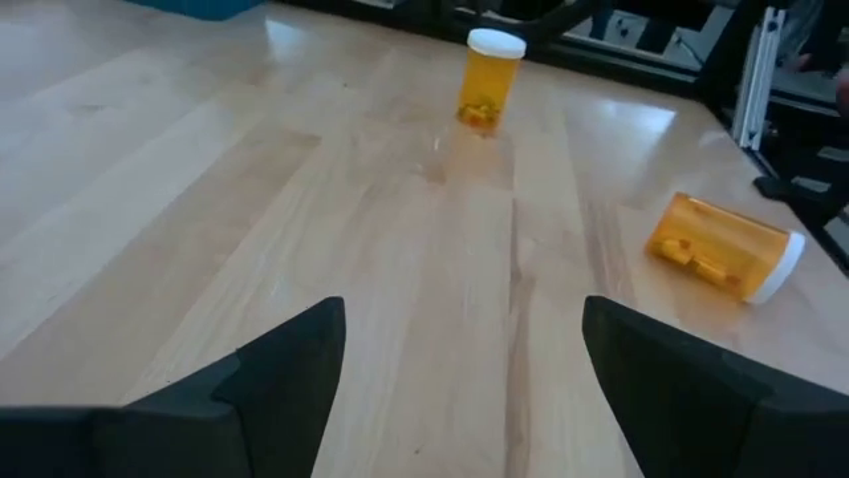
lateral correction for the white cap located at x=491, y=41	Right
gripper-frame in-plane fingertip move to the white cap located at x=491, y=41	Right: 37 mm and up: 88 mm
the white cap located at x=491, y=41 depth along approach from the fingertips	257 mm
